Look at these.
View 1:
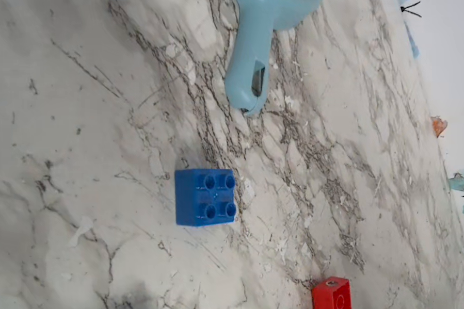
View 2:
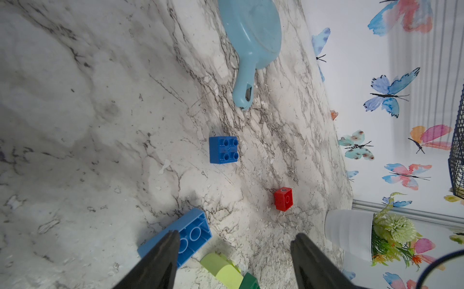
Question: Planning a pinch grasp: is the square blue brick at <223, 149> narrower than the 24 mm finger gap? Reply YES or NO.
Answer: NO

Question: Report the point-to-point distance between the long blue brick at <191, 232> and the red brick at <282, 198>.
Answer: 183 mm

